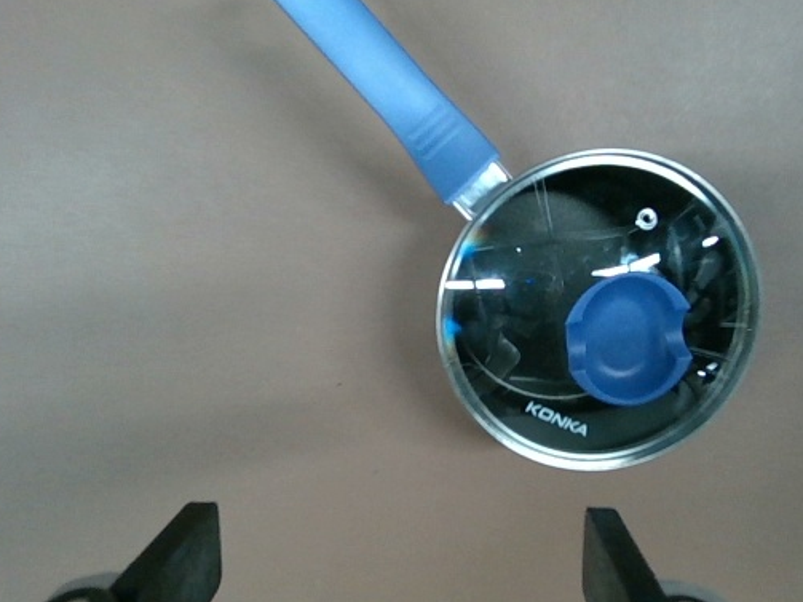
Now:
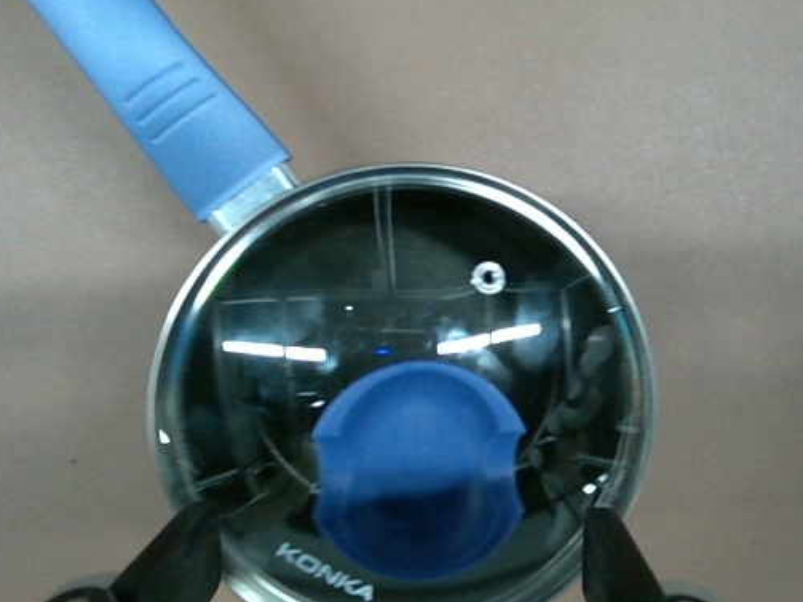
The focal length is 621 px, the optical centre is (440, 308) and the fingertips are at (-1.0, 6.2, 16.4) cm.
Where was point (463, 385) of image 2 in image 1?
[650, 283]
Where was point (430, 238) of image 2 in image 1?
[603, 197]
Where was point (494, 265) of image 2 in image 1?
[649, 210]
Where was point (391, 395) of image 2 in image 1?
[607, 294]
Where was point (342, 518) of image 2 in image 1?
[585, 370]
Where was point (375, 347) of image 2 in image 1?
[582, 271]
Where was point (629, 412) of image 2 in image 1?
[741, 304]
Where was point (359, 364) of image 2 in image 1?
[576, 282]
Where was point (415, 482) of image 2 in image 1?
[623, 346]
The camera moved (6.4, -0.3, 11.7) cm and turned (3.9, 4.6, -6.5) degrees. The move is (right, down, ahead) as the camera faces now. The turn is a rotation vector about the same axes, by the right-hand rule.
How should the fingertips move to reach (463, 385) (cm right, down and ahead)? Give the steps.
Match in image 1: (650, 283)
Lens distortion: small
Without the rotation = (650, 283) rotated by (-3.9, -4.6, 6.5) degrees = (595, 346)
Parallax in x = 595 - 463 = 132 px
Pixels from centre = 595 - 440 = 155 px
Depth = (focal length * move right - pixels from centre * move ahead) / parallax = (621 * 6.4 - 155 * 11.7) / 132 = (3974.4 - 1813.5) / 132 = 2160.9 / 132 = 16.4 cm
Right of the camera = (x - centre x) * depth / focal length = (463 - 440) * 16.4 / 621 = 0.6 cm
Down from the camera = (y - centre y) * depth / focal length = (385 - 308) * 16.4 / 621 = 2.0 cm
From the fingertips = (right, down, depth) - fingertips = (0.6, 2.0, 16.4) - (-1.0, 6.2, 16.4) = (1.6, -4.2, 0.0) cm
Would closing now pinch that exact spot? no
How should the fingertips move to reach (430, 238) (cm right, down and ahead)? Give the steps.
Match in image 1: (603, 197)
Lens distortion: small
Without the rotation = (603, 197) rotated by (-3.9, -4.6, 6.5) degrees = (558, 257)
Parallax in x = 558 - 430 = 128 px
Pixels from centre = 558 - 440 = 118 px
Depth = (focal length * move right - pixels from centre * move ahead) / parallax = (621 * 6.4 - 118 * 11.7) / 128 = (3974.4 - 1380.6) / 128 = 2593.8 / 128 = 20.3 cm
Right of the camera = (x - centre x) * depth / focal length = (430 - 440) * 20.3 / 621 = -0.3 cm
Down from the camera = (y - centre y) * depth / focal length = (238 - 308) * 20.3 / 621 = -2.3 cm
From the fingertips = (right, down, depth) - fingertips = (-0.3, -2.3, 20.3) - (-1.0, 6.2, 16.4) = (0.7, -8.5, 3.9) cm
Would closing now pinch that exact spot? no
